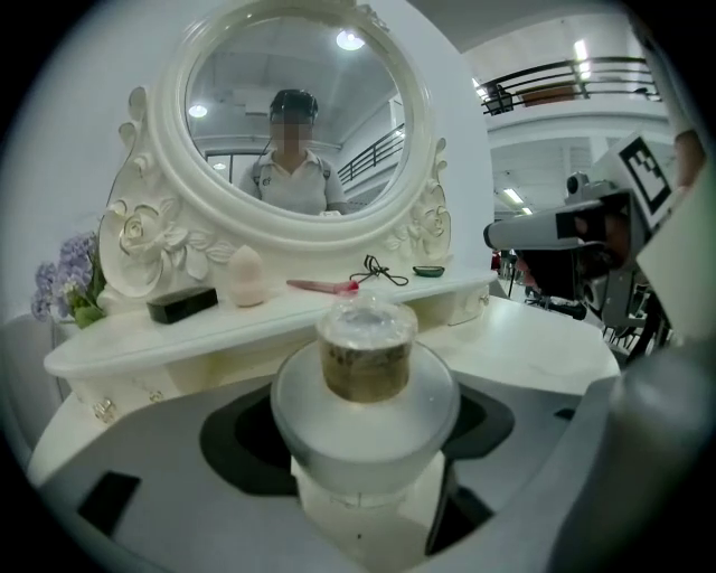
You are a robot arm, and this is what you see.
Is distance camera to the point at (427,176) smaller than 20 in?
yes

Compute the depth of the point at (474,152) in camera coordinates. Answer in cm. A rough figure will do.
45 cm

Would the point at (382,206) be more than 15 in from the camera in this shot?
no

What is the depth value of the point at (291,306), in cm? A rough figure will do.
16 cm

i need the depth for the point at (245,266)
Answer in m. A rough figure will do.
0.14 m

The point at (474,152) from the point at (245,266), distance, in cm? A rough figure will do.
78 cm

